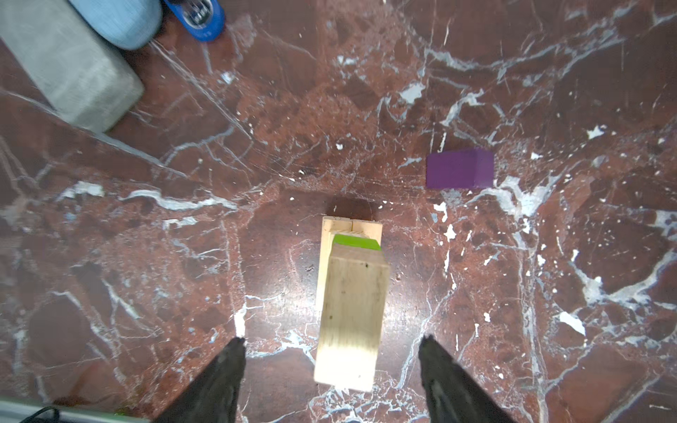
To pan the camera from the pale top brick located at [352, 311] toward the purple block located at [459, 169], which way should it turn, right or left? Right
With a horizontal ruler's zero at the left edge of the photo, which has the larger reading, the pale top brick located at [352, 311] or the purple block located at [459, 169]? The purple block
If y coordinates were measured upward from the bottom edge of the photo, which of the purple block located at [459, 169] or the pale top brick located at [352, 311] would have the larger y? The purple block
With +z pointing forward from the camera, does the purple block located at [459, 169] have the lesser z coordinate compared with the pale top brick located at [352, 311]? No
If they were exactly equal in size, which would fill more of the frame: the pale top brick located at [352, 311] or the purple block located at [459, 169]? The pale top brick
